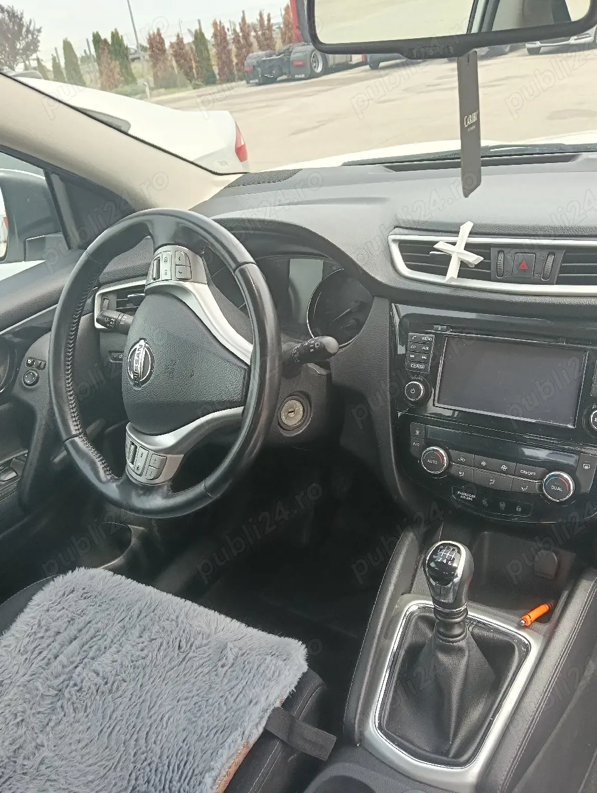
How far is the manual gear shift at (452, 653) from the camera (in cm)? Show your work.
Endpoints: (468, 549), (407, 752)
Real size ≈ 21.8 cm
Size in the image = √((468 − 407)² + (752 − 549)²) = 212 px
Focal length ≈ 620 px
Distance = focal length × real size ÷ size in the image = 620 × 21.8 ÷ 212 = 63.8 cm
